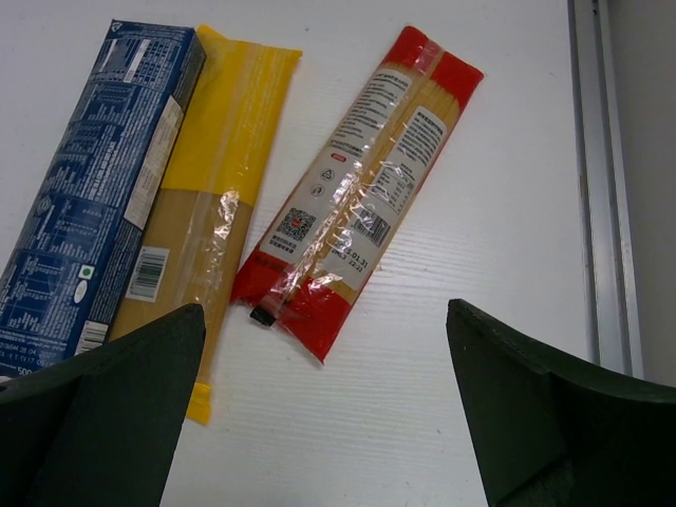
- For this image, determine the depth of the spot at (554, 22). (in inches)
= 16.8
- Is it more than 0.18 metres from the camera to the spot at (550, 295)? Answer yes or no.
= Yes.
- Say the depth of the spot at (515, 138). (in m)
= 0.383
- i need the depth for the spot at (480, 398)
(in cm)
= 11.5
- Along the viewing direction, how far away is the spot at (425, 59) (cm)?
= 35.5
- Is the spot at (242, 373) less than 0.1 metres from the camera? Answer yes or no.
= No.
